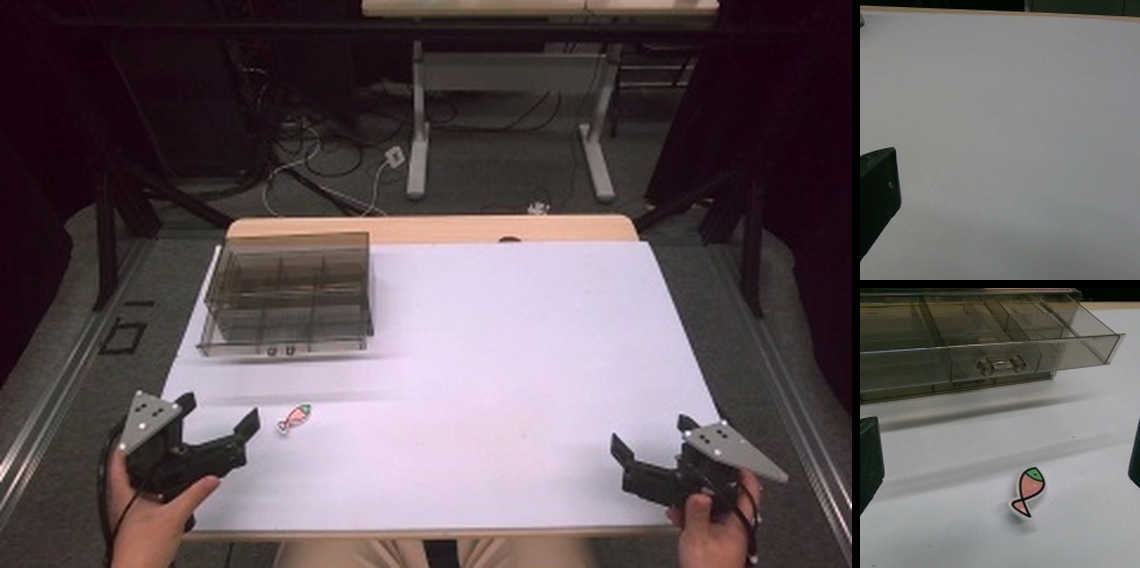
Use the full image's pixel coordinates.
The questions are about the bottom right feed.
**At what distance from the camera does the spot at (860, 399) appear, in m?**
approx. 0.259 meters

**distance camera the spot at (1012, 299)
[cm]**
approx. 24.6 centimeters

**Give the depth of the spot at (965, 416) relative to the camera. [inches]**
approx. 10.6 inches

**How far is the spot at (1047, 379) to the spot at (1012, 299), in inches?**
approx. 4.5 inches

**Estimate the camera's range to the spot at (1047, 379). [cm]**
approx. 33.4 centimeters

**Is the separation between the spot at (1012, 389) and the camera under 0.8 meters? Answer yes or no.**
yes

